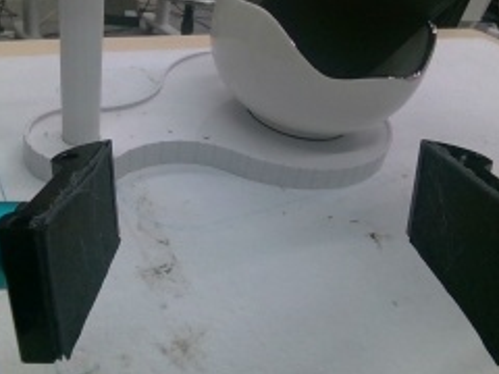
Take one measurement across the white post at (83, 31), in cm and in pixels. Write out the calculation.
Real size ≈ 1.9 cm
Opposite edges: (61, 31), (102, 31)
Apparent size = 102 - 61 = 41 px
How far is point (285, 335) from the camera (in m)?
0.19
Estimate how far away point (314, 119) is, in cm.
26.2
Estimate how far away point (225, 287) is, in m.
0.20
